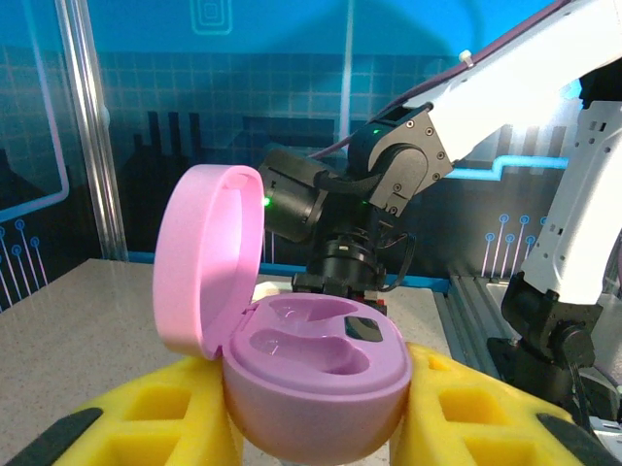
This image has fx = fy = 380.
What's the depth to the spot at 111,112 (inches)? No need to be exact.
roughly 29 inches
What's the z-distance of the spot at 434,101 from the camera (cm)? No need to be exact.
roughly 29 centimeters
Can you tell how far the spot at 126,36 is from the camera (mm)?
roughly 691 millimeters
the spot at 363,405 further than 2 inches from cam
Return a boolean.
true
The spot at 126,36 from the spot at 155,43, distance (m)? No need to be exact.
roughly 0.06 meters
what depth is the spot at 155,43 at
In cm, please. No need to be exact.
roughly 69 centimeters
